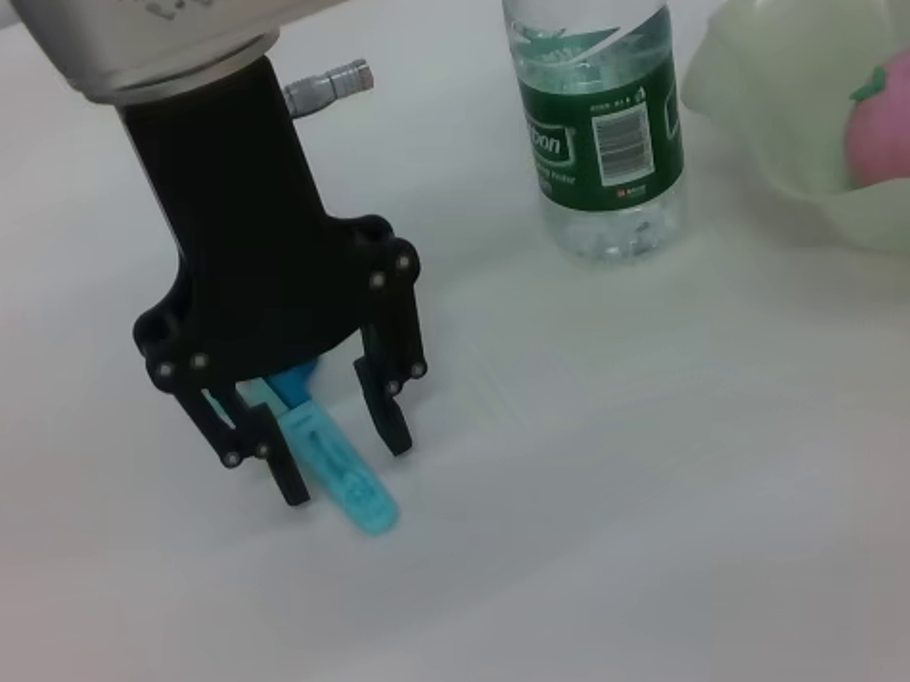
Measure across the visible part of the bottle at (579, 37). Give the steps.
Real size: about 5.8 cm
Edges: (510, 46), (670, 27)
Size in pixels = sqrt((670 - 510)^2 + (46 - 27)^2) = 161 px
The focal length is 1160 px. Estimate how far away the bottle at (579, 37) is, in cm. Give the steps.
Distance from the camera = focal length * real size / size in pixels = 1160 * 5.8 / 161 = 41.8 cm
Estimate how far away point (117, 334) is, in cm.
49.5
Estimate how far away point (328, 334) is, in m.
0.337
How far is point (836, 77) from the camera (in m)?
0.509
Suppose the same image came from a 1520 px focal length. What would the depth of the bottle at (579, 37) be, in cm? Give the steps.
Distance from the camera = focal length * real size / size in pixels = 1520 * 5.8 / 161 = 54.8 cm
